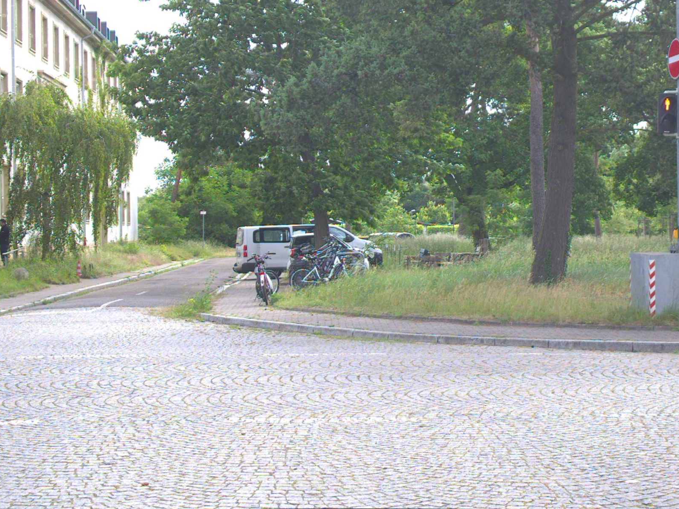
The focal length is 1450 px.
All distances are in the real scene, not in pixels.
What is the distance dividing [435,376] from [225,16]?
25928mm

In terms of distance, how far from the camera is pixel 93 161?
50736mm

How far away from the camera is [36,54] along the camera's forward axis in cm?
5914

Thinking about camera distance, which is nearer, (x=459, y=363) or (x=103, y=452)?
(x=103, y=452)

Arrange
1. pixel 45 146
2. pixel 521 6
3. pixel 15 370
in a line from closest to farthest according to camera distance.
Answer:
pixel 15 370 → pixel 521 6 → pixel 45 146

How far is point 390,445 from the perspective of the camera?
33.7ft

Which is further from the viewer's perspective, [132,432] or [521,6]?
[521,6]

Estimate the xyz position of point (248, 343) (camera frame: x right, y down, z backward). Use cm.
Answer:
(-125, 121, -1990)

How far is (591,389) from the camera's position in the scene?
531 inches

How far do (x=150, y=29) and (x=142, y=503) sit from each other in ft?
116

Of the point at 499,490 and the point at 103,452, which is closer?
the point at 499,490

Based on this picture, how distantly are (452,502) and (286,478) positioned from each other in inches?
51.1

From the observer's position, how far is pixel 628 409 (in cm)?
1217

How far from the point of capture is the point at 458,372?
1509cm

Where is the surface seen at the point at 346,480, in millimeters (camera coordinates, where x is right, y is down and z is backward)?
(40, 1373, -8892)

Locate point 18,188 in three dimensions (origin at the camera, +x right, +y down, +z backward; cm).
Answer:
(-1229, -250, -5586)

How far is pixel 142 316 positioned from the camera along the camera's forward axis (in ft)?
87.5

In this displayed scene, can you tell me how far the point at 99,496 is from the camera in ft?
27.5

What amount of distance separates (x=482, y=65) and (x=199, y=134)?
52.5 ft

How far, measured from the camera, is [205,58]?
41.4 metres

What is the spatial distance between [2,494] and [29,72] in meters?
50.8

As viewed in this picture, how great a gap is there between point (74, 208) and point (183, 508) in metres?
45.2

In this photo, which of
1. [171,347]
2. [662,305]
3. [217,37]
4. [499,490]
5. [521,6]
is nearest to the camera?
[499,490]
